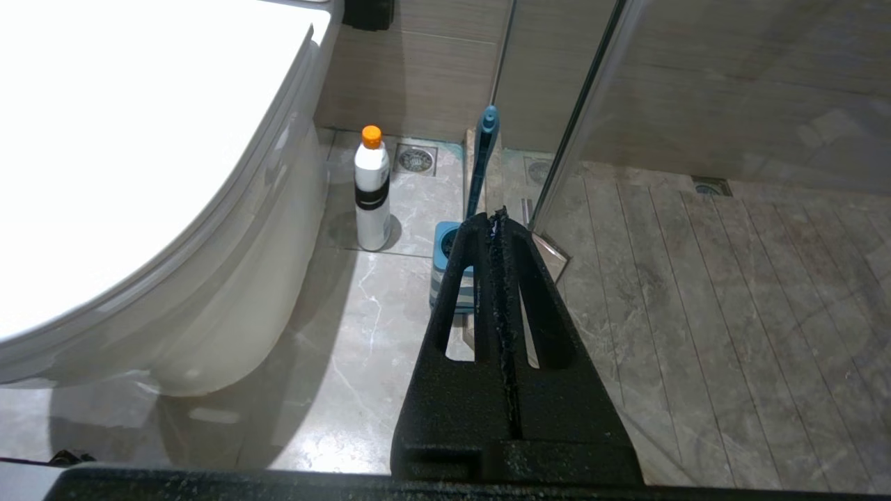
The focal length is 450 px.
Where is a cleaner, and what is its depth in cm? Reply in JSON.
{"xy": [372, 188], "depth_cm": 77.8}
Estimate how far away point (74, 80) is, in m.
0.466
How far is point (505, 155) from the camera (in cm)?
106.8
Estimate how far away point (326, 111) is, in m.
1.058
